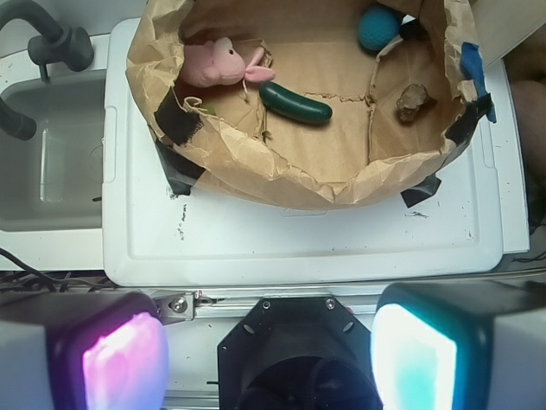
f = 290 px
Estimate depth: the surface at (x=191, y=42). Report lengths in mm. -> Looks like 283 millimetres.
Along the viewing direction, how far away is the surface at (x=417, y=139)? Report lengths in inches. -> 11.4 inches from the camera.
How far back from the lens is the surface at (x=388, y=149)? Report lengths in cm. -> Roughly 28.4 centimetres.
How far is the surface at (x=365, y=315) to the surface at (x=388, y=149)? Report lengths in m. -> ~0.164 metres
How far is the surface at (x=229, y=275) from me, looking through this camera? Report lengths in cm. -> About 27.8 centimetres from the camera.
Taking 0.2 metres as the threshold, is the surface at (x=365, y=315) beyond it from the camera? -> yes
